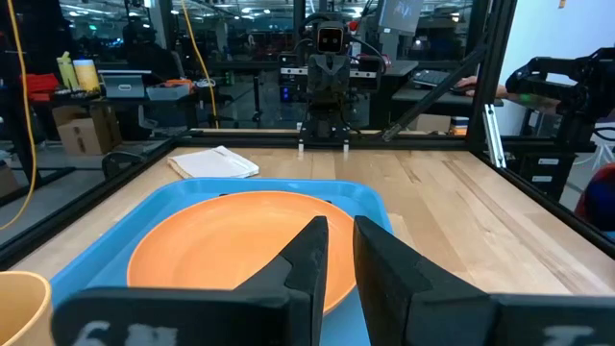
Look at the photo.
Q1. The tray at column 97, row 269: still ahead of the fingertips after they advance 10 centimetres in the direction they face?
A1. yes

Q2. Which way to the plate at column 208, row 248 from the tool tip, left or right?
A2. My answer: left.

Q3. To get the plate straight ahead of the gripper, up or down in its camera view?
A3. Direction: down.

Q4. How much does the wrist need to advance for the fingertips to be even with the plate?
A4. The plate is 23.6 centimetres ahead.

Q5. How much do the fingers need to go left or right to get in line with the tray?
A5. Around 25.1 centimetres left.

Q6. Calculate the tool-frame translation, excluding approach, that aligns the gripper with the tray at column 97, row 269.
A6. Shift 25.1 centimetres left and 16.2 centimetres down.

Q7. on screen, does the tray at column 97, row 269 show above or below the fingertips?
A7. In the image, the tray at column 97, row 269 is below the fingertips.

